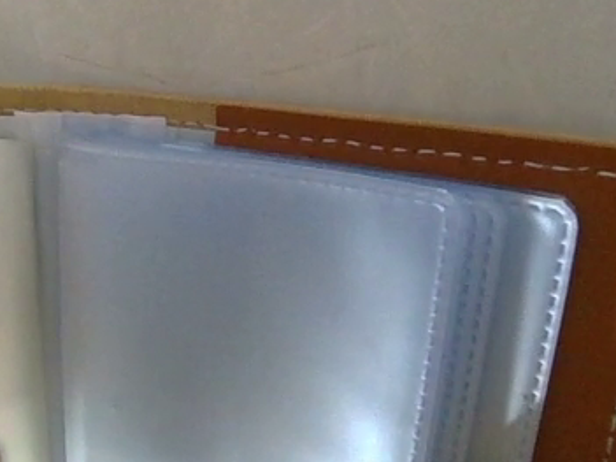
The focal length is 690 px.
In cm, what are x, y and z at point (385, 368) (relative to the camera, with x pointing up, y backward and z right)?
(-1.8, -8.9, 1.0)

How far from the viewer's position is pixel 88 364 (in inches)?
4.07

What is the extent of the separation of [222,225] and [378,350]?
0.026 metres

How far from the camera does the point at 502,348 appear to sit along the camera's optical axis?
0.278 feet

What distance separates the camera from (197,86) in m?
0.098

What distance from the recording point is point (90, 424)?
10.6cm

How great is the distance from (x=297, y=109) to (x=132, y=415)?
0.171 ft

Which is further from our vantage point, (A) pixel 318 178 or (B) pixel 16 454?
(B) pixel 16 454

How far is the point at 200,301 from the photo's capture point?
94mm

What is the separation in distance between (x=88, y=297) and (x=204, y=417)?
2.5 cm

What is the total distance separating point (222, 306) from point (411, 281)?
0.026m

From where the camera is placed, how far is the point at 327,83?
9.3cm

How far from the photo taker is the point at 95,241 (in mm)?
98

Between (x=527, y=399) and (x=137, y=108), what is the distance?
0.065m

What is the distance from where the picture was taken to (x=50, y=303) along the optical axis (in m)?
0.104

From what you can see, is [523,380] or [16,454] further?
[16,454]

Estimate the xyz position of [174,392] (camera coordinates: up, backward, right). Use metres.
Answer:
(-0.024, -0.099, -0.020)

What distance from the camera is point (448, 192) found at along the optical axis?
82 millimetres

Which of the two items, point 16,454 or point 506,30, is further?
point 16,454

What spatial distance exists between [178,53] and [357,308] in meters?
0.044

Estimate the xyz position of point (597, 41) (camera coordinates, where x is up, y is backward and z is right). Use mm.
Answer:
(21, -82, 33)
